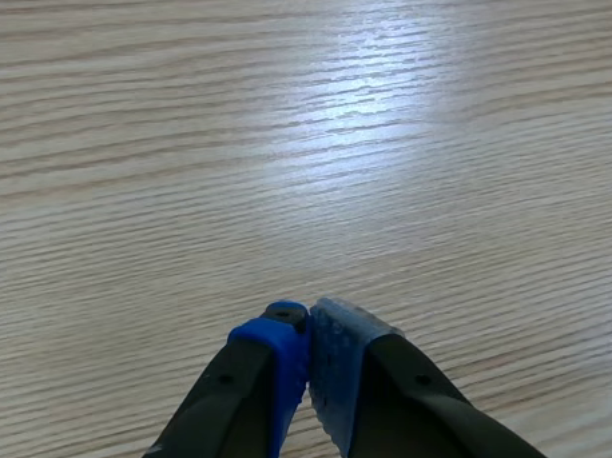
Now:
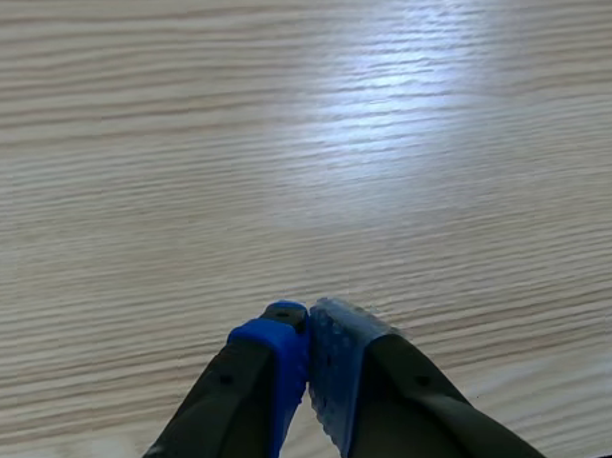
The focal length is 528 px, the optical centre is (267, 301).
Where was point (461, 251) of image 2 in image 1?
[418, 300]
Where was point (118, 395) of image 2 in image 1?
out of view
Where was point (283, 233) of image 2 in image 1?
[213, 293]
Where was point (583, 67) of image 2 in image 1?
[537, 86]
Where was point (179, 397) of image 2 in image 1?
out of view
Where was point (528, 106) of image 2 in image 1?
[481, 132]
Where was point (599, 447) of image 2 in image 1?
out of view
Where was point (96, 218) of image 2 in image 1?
out of view
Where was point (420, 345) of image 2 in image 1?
hidden
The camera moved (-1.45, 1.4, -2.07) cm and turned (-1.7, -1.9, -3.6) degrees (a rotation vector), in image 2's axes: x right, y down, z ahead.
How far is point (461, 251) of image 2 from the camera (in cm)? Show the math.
In image 1: (418, 300)
Lens distortion: small
Corrected for the turn = (418, 300) rotated by (1.7, 1.9, 3.6) degrees = (437, 294)
Parallax in y = 294 − 251 = 43 px
Pixels from centre = 294 − 301 = -7 px
Depth = (focal length × move down − pixels from centre × move ahead) ÷ parallax = (528 × 1.4 − (-7) × (-2.07)) ÷ 43 = (739.2 − 14.49) ÷ 43 = 724.71 ÷ 43 = 16.9 cm
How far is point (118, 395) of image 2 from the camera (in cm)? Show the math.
In image 1: out of view, so can't triangulate
Depth ≈ 15.1 cm
